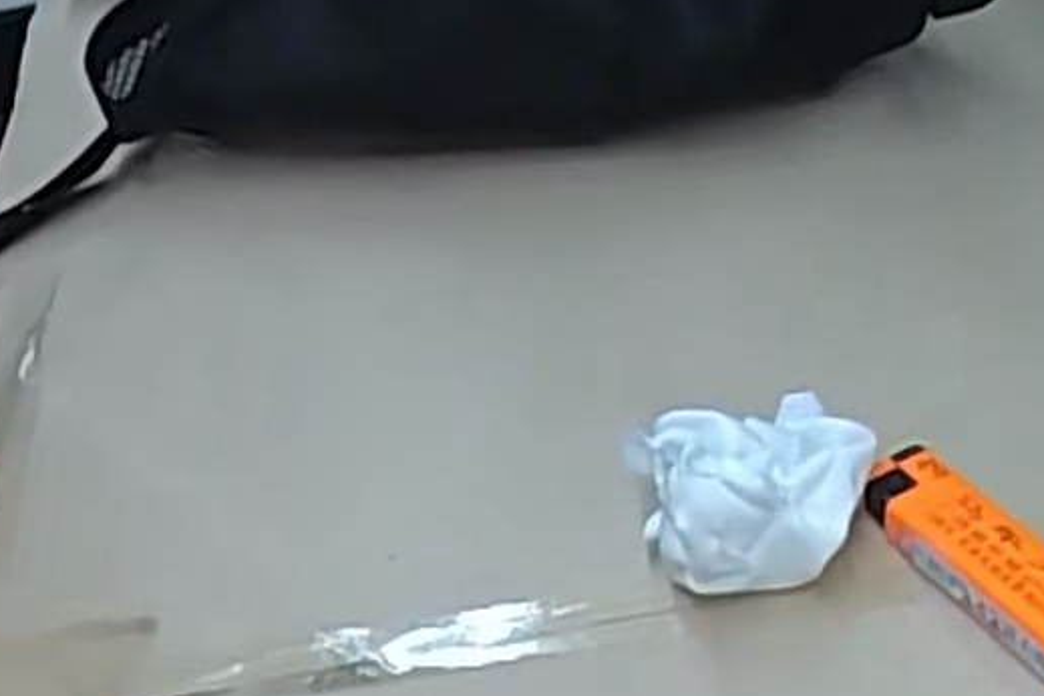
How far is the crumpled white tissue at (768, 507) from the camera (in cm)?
36.6
